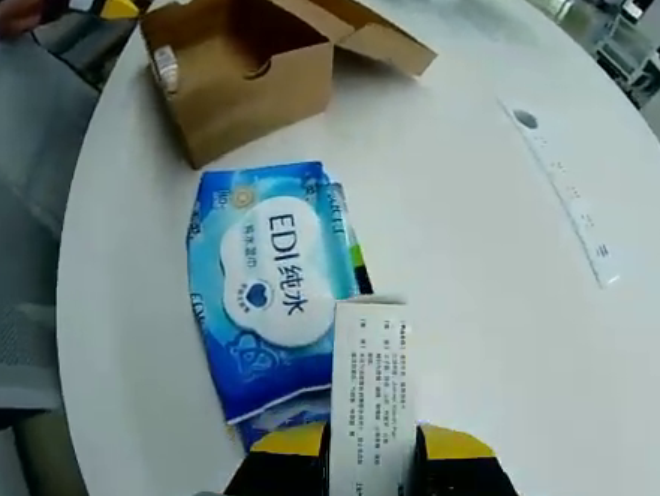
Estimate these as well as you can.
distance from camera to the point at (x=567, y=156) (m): 0.35
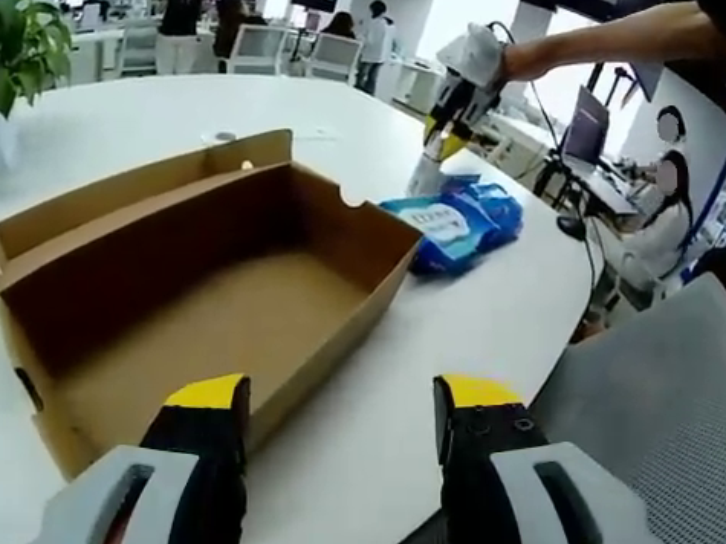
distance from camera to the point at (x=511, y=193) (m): 0.71
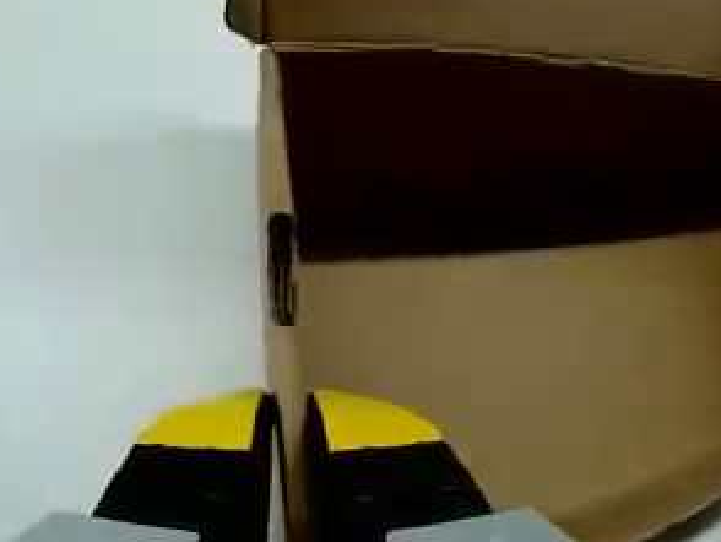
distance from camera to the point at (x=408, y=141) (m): 0.18
